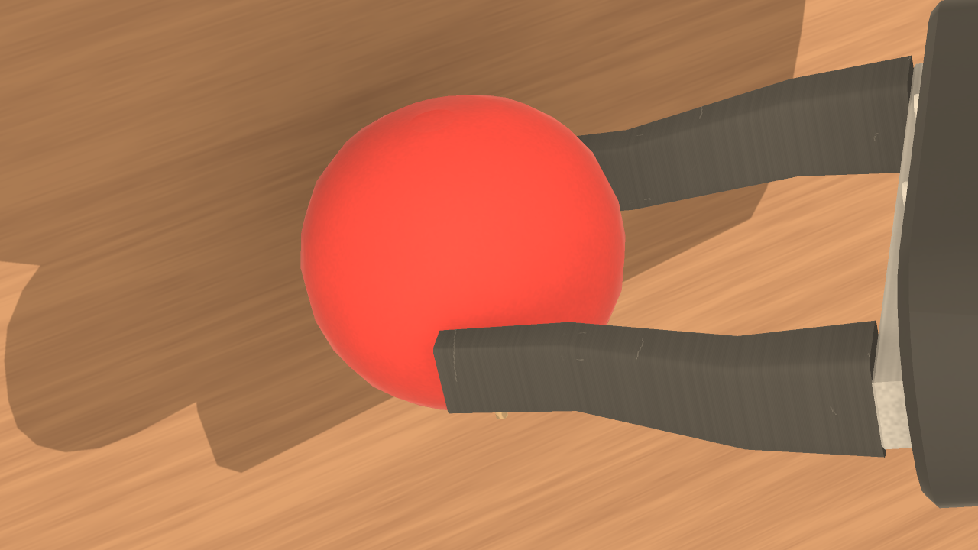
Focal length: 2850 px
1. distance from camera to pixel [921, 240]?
Close to 0.499 m.
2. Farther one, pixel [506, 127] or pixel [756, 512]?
Pixel [756, 512] is the farther one.
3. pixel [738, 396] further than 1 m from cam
No.
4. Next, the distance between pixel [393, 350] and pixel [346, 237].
Just about 0.024 m.
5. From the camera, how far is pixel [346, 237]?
0.548 m or so.
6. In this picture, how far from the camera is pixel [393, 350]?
About 0.549 m.
